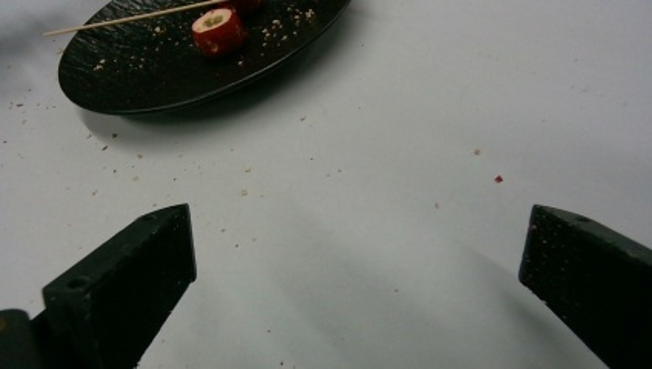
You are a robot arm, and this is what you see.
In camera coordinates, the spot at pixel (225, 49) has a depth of 0.20 m.
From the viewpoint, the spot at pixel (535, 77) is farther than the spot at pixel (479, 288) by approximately 0.05 m.
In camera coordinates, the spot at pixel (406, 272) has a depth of 0.12 m.
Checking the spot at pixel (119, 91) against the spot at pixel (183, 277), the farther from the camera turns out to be the spot at pixel (119, 91).
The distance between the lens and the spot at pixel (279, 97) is 0.19 m.
